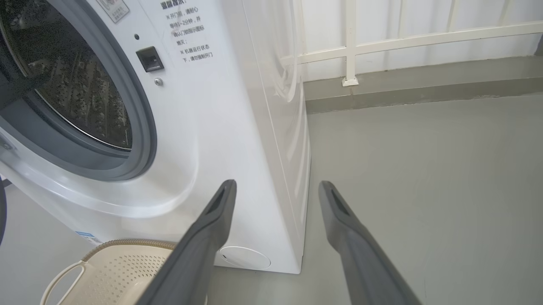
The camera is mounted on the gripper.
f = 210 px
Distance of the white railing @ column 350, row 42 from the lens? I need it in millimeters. 819 mm.
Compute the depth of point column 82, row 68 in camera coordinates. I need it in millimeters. 430 mm.
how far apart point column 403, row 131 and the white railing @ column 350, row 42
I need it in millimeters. 408 mm.
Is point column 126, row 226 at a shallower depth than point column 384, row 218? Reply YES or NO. YES.
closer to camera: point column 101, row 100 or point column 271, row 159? Point column 271, row 159.
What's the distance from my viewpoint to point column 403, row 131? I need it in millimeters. 717 mm.
